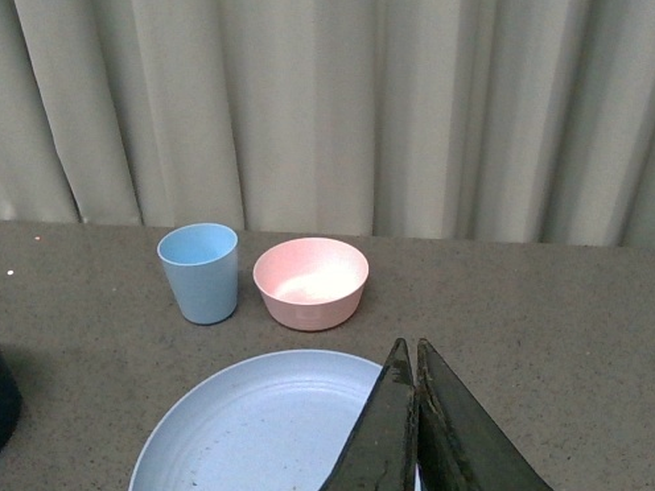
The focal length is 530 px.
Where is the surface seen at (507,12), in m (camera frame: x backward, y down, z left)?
(-0.565, -0.259, -0.200)

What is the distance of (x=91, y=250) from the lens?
2.253 feet

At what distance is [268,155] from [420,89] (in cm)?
20.4

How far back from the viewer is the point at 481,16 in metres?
0.56

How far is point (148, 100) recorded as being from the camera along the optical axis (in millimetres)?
610

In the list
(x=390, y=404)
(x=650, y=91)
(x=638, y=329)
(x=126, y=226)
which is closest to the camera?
(x=390, y=404)

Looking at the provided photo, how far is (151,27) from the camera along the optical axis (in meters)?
0.57

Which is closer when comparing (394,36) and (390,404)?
(390,404)

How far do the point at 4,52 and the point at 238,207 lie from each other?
1.057 ft

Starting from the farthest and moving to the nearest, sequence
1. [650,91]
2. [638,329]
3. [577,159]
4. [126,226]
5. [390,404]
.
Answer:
[126,226] > [577,159] > [650,91] > [638,329] > [390,404]

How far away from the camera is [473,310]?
56.2 cm

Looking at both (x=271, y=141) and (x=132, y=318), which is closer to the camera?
(x=132, y=318)

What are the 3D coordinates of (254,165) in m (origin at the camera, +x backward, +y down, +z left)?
(-0.680, -0.103, 0.094)

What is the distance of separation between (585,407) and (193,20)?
0.54 metres

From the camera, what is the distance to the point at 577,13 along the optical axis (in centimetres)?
53.4

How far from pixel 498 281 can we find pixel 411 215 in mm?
148

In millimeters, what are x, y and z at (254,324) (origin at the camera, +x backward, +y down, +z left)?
(-554, 81, 76)

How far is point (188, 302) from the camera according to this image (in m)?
0.53

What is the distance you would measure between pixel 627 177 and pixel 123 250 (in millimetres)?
638

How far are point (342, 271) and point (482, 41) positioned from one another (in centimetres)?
30.6

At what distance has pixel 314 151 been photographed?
64.2cm

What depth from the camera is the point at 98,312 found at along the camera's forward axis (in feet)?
1.90
